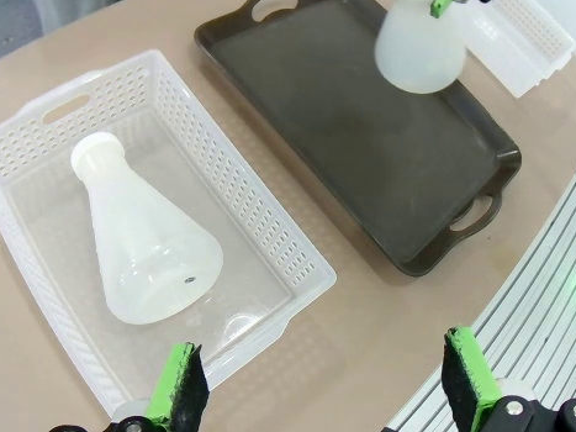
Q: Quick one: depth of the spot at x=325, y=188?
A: 489mm
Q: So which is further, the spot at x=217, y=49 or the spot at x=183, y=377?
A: The spot at x=217, y=49
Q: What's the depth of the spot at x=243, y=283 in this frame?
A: 424mm
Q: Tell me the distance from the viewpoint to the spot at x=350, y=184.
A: 494mm
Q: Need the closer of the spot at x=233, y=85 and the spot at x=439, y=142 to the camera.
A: The spot at x=233, y=85
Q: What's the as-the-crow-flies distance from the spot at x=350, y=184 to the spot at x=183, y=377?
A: 400mm
